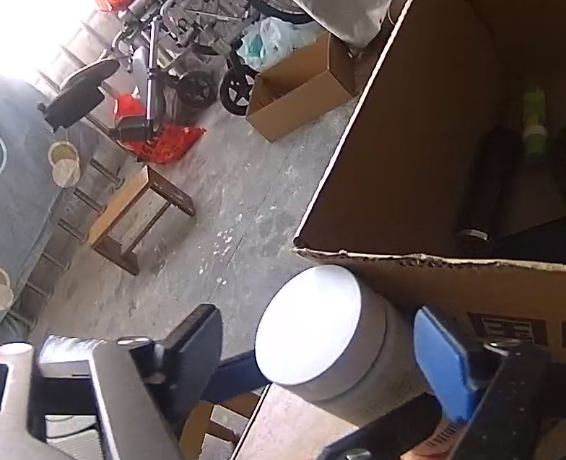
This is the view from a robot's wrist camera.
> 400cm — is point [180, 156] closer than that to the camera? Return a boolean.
true
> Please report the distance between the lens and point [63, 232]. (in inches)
About 86.0in from the camera.
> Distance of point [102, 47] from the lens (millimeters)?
Depth: 2124mm.
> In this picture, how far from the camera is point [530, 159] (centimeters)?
Looks like 30.2cm.
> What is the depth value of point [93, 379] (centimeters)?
The camera is 8.4cm from point [93, 379].
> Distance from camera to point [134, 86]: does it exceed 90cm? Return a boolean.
true
